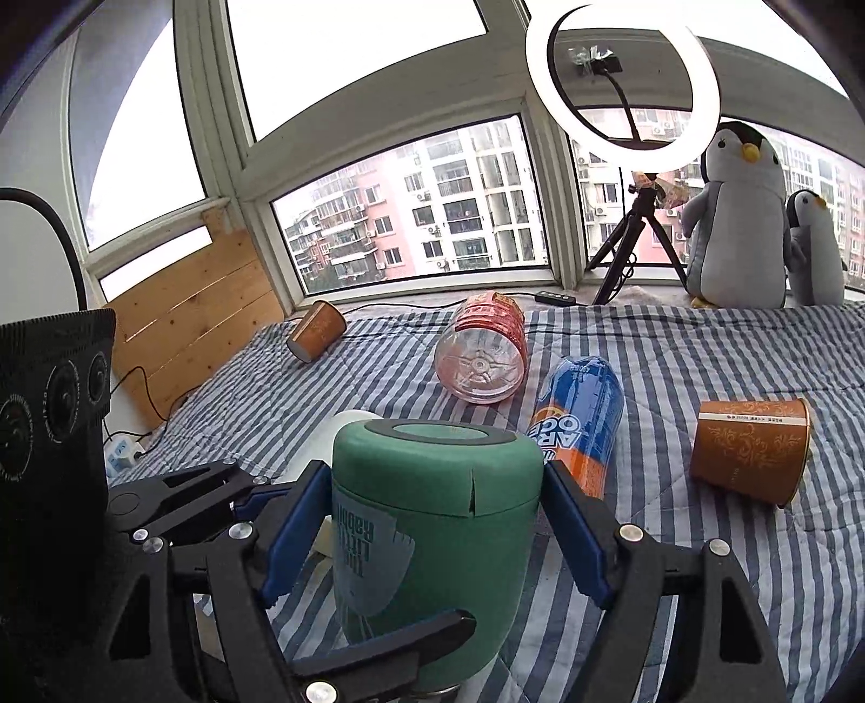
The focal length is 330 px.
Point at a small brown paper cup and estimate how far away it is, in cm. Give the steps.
Pixel: (317, 330)
Edge pixels: (297, 359), (336, 308)
Apparent span = √((336 − 297)² + (359 − 308)²) = 64 px
True span ≈ 10.1 cm
Depth = focal length × true span ÷ apparent span = 330 × 10.1 ÷ 64 = 52.1 cm
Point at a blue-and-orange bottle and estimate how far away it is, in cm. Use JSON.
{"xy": [584, 428], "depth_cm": 18.1}
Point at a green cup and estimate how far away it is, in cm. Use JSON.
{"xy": [433, 519], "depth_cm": 8.2}
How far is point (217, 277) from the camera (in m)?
0.631
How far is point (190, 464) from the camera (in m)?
0.345
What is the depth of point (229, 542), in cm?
6.6
